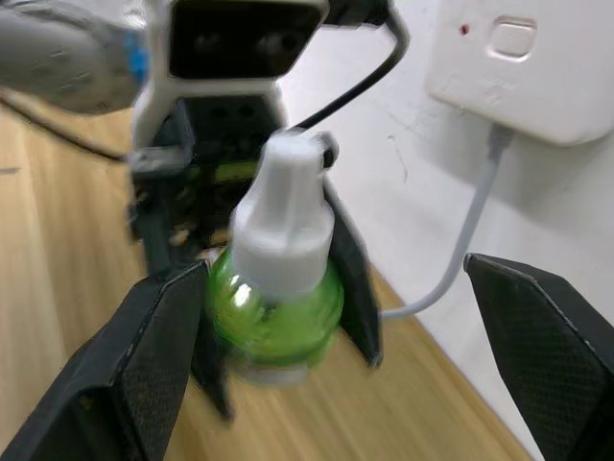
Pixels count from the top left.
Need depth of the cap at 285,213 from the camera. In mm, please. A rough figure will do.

88

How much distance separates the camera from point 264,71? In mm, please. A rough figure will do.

132

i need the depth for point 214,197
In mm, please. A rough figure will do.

131

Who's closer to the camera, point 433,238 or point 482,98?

point 482,98

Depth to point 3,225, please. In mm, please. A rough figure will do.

287

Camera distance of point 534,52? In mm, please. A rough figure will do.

162

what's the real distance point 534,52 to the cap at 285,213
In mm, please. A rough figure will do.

148

